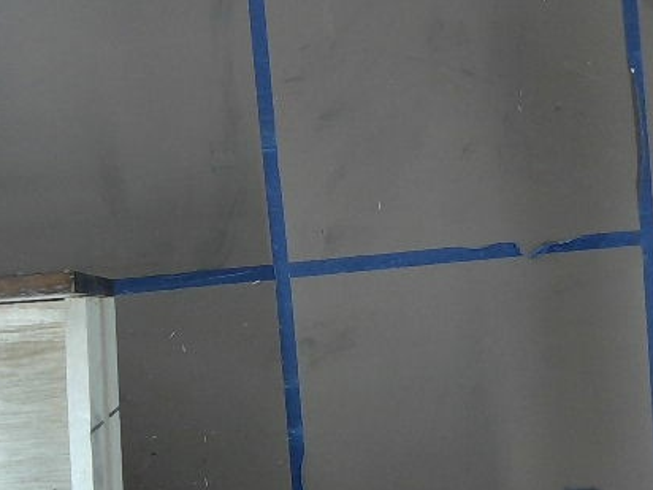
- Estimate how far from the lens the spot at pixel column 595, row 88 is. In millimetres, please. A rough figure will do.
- 483 mm.
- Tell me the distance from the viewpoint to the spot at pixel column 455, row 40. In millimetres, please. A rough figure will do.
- 473 mm.
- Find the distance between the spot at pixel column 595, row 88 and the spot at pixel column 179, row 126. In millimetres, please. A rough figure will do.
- 266 mm.
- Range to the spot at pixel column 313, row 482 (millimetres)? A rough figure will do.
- 476 mm.
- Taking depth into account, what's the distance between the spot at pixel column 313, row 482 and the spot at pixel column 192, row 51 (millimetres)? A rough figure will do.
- 285 mm.
